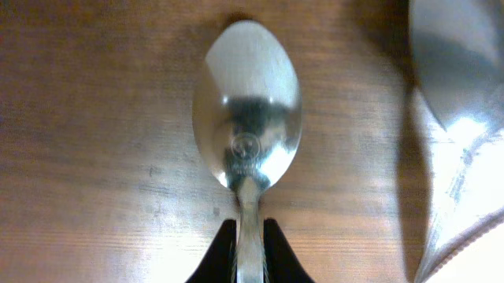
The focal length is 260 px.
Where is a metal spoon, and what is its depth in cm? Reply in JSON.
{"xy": [247, 95], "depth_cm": 6.9}
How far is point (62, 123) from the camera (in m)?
0.086
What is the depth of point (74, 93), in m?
0.080
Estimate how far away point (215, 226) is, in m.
0.107
